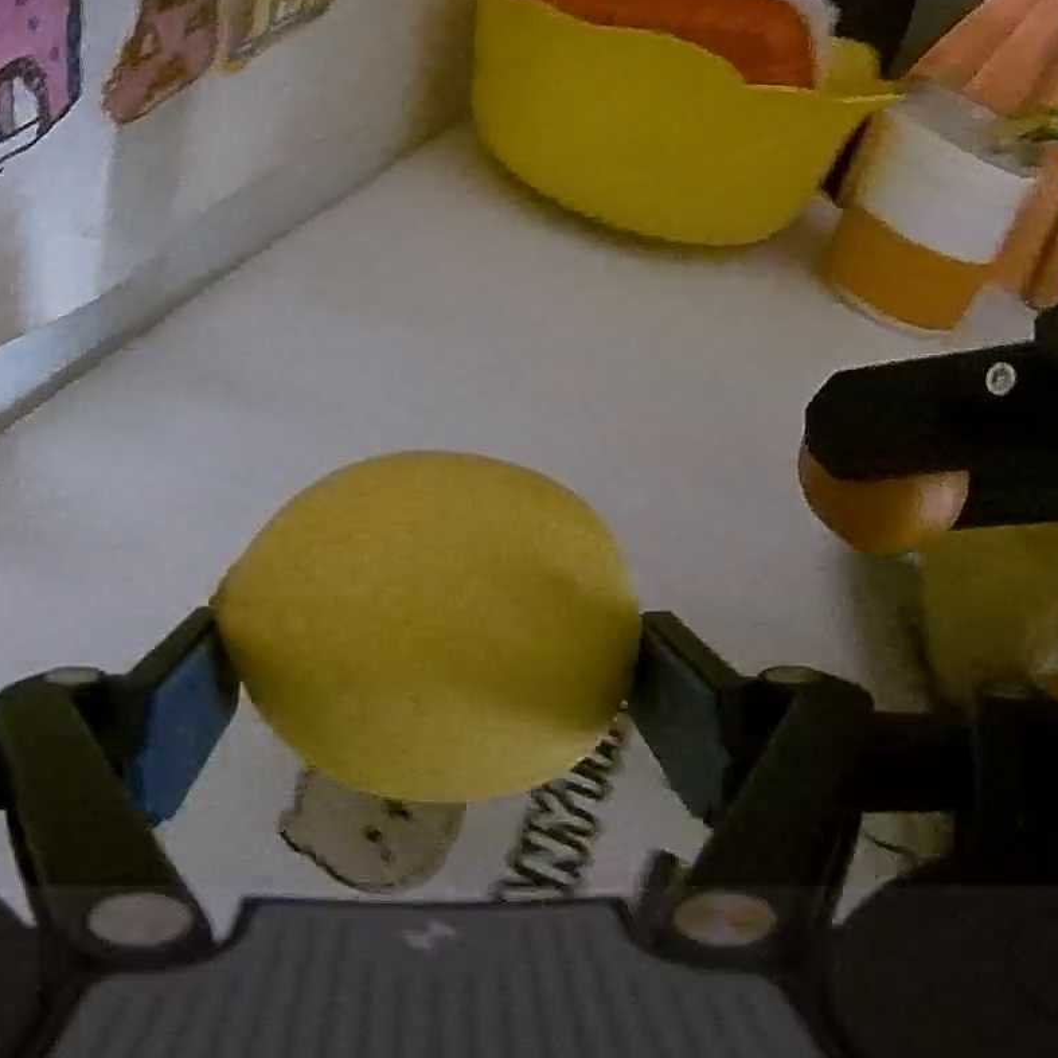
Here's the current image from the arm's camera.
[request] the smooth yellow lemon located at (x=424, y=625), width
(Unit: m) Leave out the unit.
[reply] 0.055
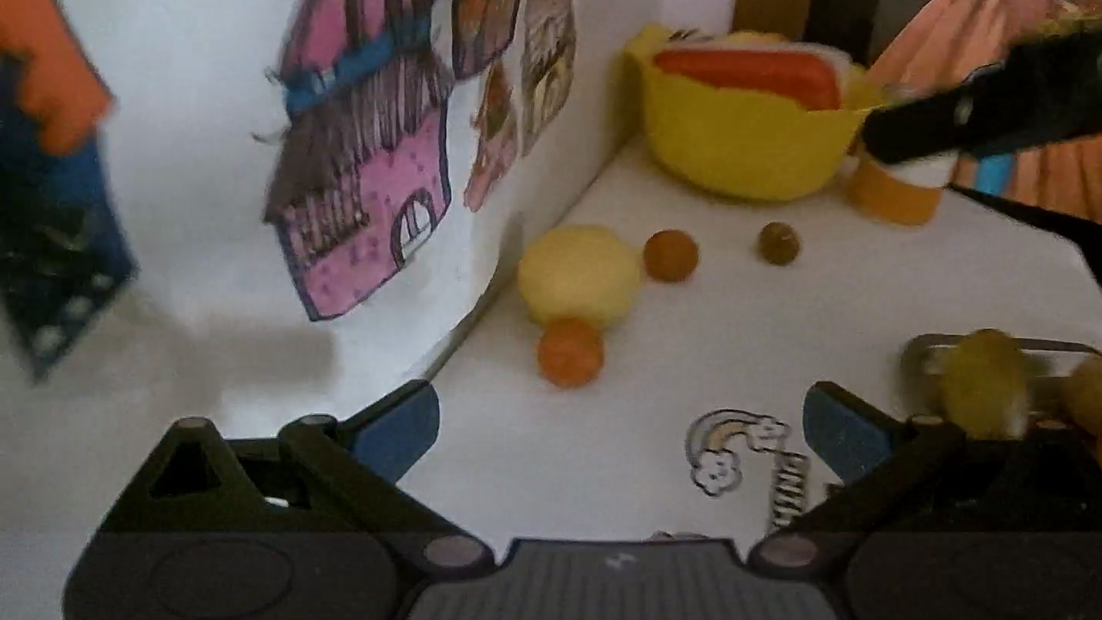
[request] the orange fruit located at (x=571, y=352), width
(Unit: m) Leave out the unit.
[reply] 0.031
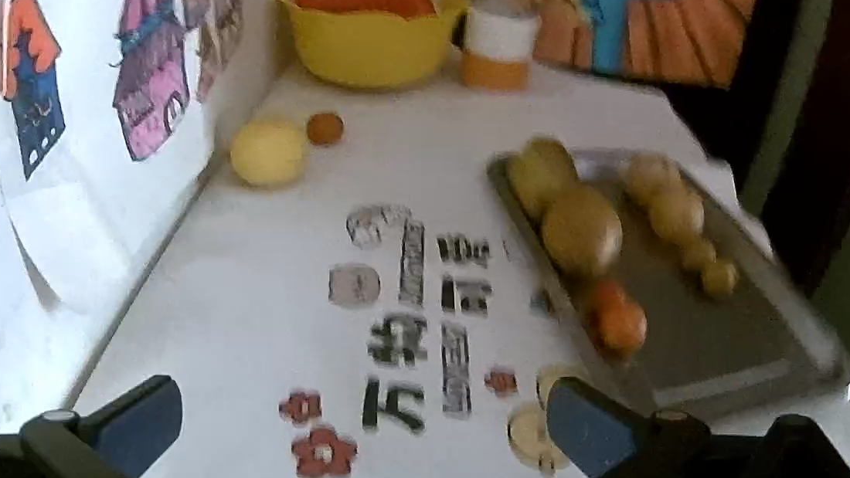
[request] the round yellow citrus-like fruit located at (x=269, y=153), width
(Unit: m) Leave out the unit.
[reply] 0.064
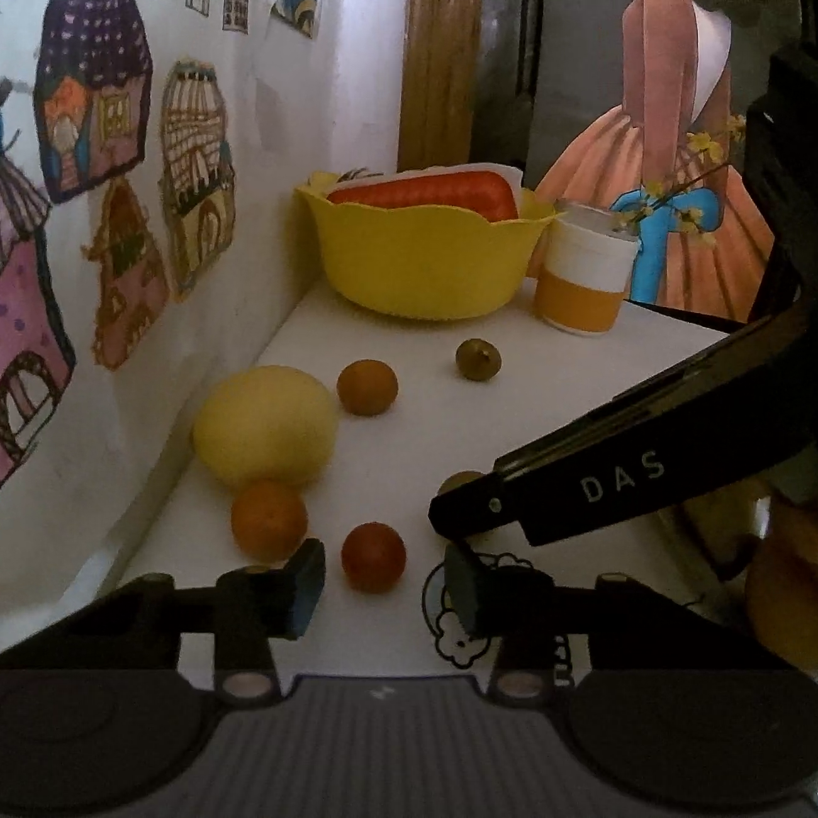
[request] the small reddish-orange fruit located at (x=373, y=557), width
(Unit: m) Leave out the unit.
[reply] 0.024
